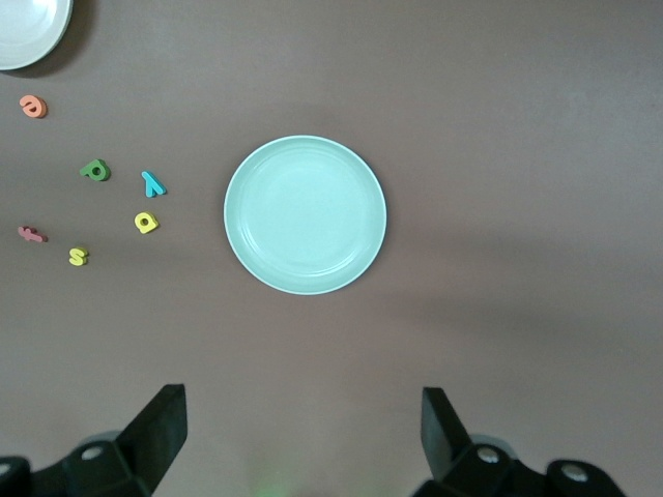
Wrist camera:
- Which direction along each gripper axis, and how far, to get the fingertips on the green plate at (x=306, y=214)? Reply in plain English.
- Move the gripper 2.1 centimeters to the left, 6.4 centimeters up and 35.8 centimeters forward.
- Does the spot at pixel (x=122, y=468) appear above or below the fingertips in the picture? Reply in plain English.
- In the picture, the spot at pixel (x=122, y=468) is below the fingertips.
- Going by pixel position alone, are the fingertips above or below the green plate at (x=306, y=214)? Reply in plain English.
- In the frame, the fingertips are below the green plate at (x=306, y=214).
